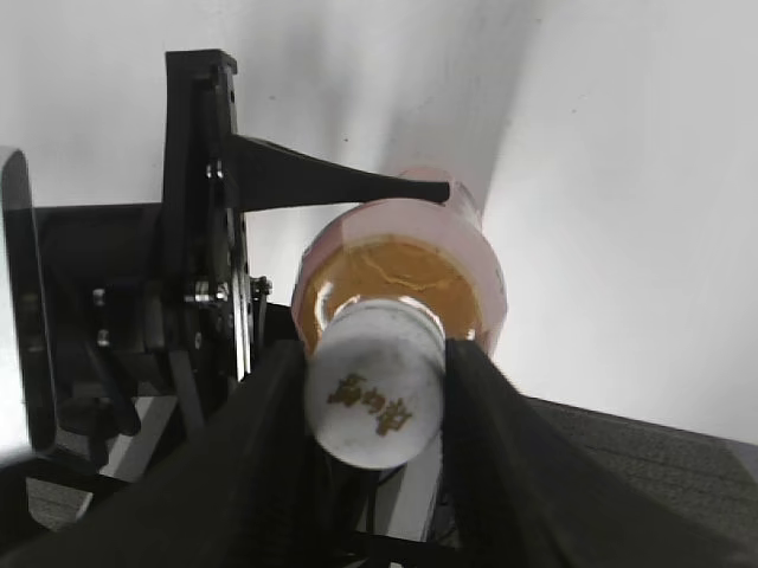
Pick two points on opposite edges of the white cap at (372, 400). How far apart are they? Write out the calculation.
Actual size ~ 3.4 cm
Edge pixels: (371, 467), (376, 300)
Apparent size = sqrt((376 - 371)**2 + (467 - 300)**2) = 167 px
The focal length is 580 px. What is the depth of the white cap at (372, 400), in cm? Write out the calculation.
Depth = focal length * actual size / apparent size = 580 * 3.4 / 167 = 11.8 cm
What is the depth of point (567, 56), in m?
0.298
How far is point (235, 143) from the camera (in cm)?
17.9
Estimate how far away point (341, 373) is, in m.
0.113
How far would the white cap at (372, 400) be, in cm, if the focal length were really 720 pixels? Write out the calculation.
Depth = focal length * actual size / apparent size = 720 * 3.4 / 167 = 14.7 cm
